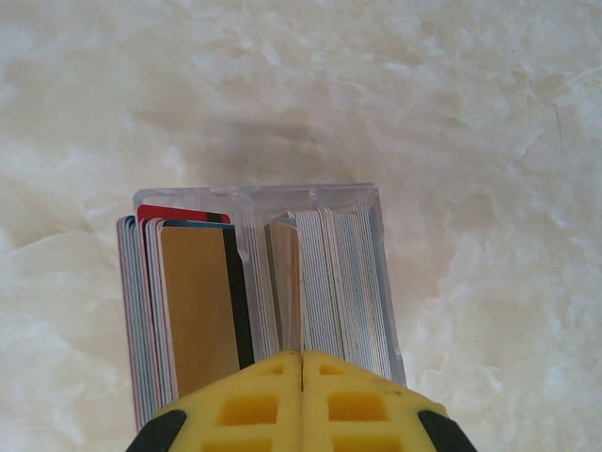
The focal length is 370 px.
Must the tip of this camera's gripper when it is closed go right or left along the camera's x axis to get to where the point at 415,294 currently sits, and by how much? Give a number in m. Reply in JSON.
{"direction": "right", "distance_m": 0.067}

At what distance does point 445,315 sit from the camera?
0.733ft

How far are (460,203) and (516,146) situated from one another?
0.218ft

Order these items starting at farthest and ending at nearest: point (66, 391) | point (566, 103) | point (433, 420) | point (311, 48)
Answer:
point (566, 103), point (311, 48), point (66, 391), point (433, 420)

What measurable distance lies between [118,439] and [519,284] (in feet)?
0.81

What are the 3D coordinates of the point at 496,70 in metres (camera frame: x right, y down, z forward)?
(0.137, -0.112, 0.258)

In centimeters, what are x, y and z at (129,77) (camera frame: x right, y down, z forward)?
(-8.7, -7.7, 18.6)

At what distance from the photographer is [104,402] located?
16.7 centimetres

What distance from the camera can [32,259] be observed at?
16.5cm

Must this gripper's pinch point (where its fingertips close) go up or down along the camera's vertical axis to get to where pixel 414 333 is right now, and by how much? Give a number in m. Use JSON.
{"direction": "down", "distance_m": 0.025}

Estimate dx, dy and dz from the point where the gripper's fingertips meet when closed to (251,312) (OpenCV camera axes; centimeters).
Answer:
(-1.8, -0.7, 3.3)

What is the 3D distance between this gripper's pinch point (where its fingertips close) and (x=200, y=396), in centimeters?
3.2

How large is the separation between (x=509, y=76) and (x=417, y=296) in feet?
0.57

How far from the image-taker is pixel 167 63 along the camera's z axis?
0.632ft

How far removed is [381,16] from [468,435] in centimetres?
26.4

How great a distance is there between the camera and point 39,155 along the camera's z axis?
6.72 inches

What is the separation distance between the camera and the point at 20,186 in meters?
0.17

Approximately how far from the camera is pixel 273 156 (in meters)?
0.20

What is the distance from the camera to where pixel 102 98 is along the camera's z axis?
0.18m

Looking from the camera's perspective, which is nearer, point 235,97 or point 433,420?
point 433,420

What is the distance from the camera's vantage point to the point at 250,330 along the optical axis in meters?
0.12

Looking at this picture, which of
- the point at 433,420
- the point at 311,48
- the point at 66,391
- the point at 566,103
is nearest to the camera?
the point at 433,420

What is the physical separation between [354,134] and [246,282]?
0.13m

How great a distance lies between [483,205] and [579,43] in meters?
0.17

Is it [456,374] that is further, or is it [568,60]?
[568,60]

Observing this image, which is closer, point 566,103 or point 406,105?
point 406,105

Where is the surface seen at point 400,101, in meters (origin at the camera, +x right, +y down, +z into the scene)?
(0.062, -0.081, 0.231)
